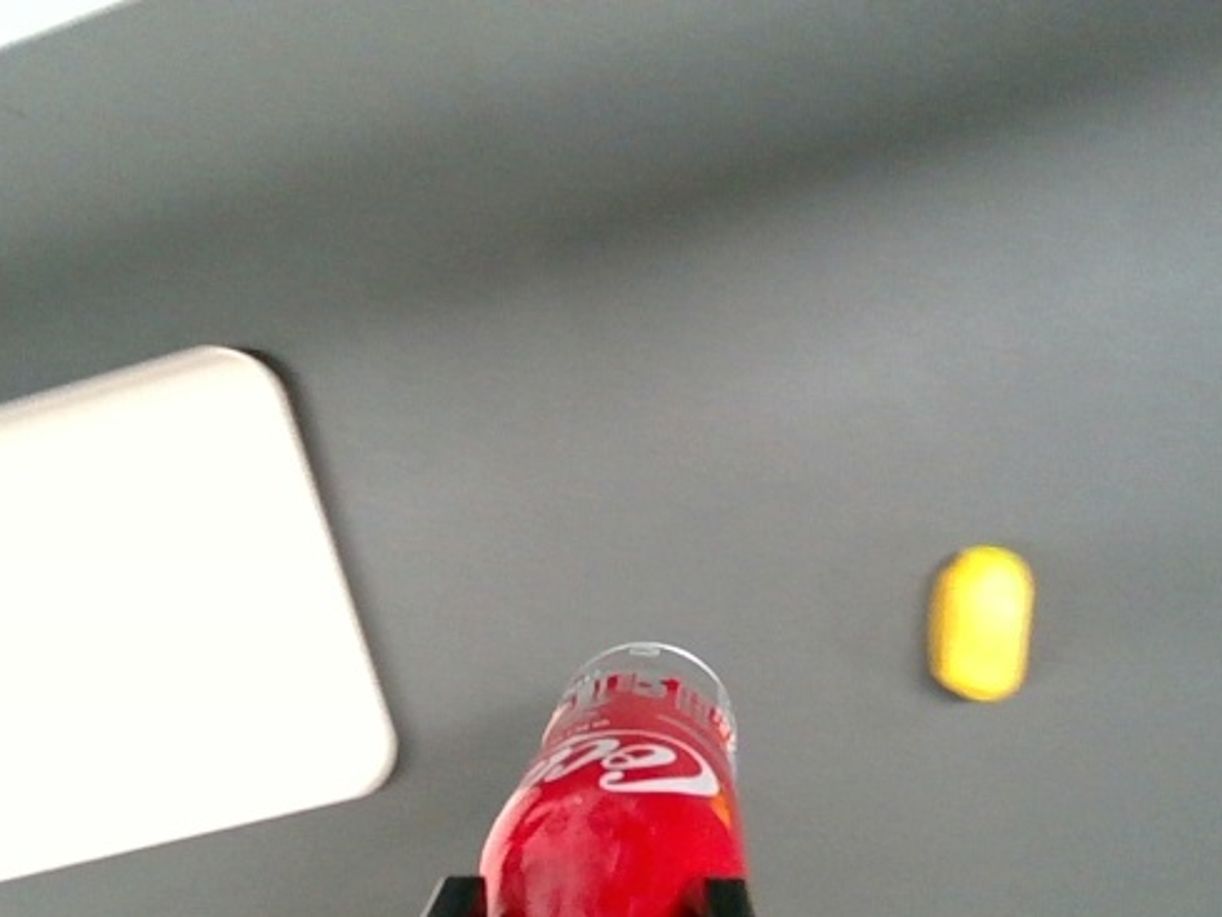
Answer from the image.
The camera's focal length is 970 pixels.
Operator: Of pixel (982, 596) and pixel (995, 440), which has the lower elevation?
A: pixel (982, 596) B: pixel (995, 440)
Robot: B
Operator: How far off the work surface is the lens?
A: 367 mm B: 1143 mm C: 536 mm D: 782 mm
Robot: C
